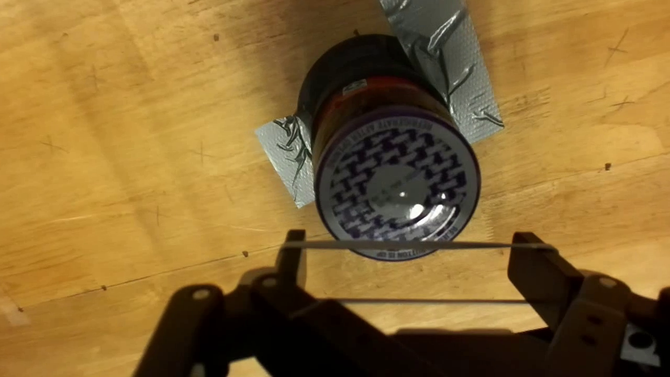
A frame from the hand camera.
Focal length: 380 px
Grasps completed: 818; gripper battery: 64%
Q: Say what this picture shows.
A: A jar with a patterned lid stands on a wooden surface beside strips of silver tape, with a dark gripper in the foreground.
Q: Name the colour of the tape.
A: Silver grey
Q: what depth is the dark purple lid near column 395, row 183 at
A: about 15.7 centimeters
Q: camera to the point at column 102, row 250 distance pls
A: about 32.3 centimeters
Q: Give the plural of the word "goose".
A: Geese
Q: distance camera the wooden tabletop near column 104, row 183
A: about 29.7 centimeters
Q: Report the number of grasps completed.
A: 818 grasps
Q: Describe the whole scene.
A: A wrist camera looks down at a light wooden surface with small dark holes and scratches. A jar with a purple and white patterned lid stands near the middle, with pieces of silver tape around a dark round object at its base. Black gripper parts cover the bottom of the view.
